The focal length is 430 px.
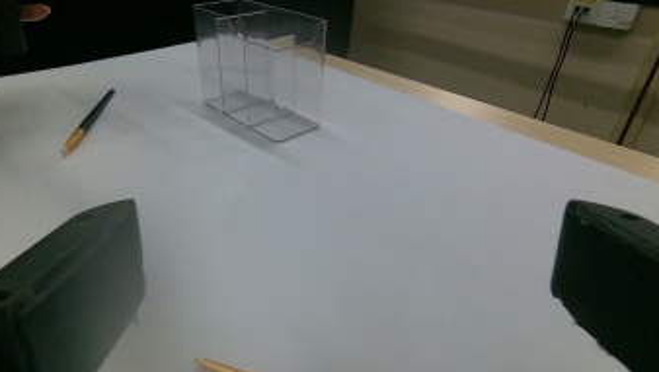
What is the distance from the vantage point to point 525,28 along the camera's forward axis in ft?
4.561

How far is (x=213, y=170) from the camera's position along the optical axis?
0.338 meters

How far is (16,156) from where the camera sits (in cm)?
34.1

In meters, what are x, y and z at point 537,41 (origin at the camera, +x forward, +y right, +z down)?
(1.387, 0.663, -0.462)

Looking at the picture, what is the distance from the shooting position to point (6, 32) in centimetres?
35.5

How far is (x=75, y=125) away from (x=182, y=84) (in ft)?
0.448

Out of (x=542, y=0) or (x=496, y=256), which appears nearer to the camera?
(x=496, y=256)

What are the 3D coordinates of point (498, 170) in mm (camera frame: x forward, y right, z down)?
(361, 140, -13)

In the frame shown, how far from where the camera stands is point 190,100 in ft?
1.500

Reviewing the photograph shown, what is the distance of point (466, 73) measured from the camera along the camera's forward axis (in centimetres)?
156.4

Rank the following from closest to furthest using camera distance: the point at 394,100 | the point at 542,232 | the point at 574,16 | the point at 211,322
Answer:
the point at 211,322
the point at 542,232
the point at 394,100
the point at 574,16

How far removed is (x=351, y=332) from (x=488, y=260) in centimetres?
10.5

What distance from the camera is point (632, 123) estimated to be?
1339 mm

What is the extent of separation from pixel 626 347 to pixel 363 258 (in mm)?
192

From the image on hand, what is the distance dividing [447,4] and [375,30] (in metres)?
0.308

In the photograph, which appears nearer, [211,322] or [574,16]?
[211,322]

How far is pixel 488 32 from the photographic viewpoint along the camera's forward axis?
4.802 ft

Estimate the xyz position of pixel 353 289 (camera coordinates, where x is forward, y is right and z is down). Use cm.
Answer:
(23.9, 1.3, 5.8)

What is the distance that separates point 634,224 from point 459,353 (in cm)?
15.4

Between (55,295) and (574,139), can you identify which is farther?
(574,139)

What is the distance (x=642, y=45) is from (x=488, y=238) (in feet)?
4.300

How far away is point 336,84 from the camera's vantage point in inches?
20.17

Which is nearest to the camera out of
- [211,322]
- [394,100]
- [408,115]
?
[211,322]
